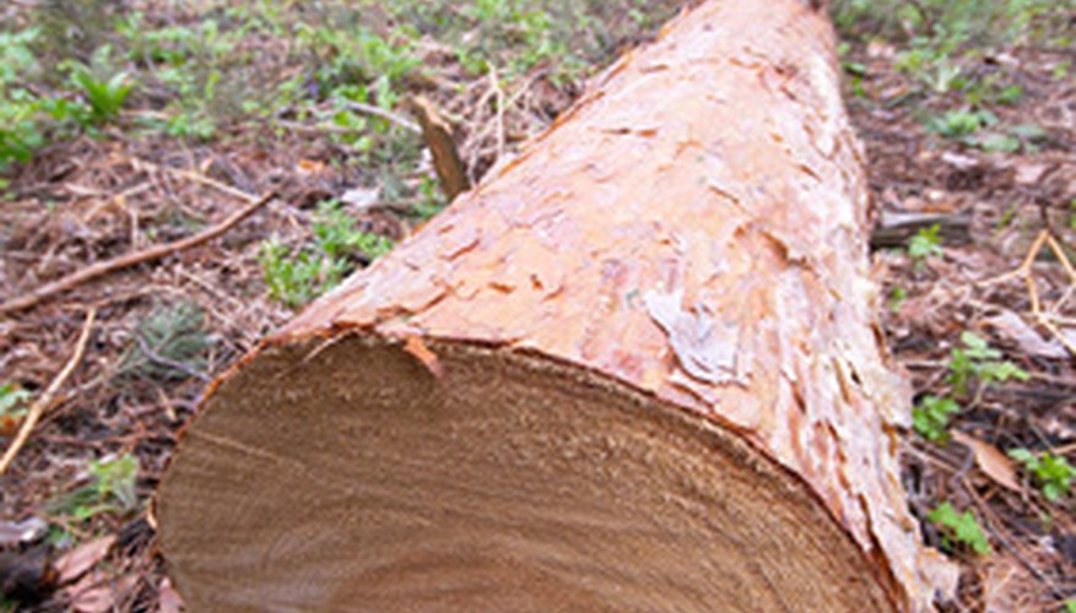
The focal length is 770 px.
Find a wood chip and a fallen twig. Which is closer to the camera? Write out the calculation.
Wood chip: pixel (1026, 336), depth ≈ 53.9 cm
Fallen twig: pixel (195, 179), depth ≈ 69.3 cm
Comparison: 53.9 < 69.3
Closer to the camera: wood chip
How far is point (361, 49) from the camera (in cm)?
86.6
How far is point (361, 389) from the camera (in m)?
0.264
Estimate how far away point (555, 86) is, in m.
0.846
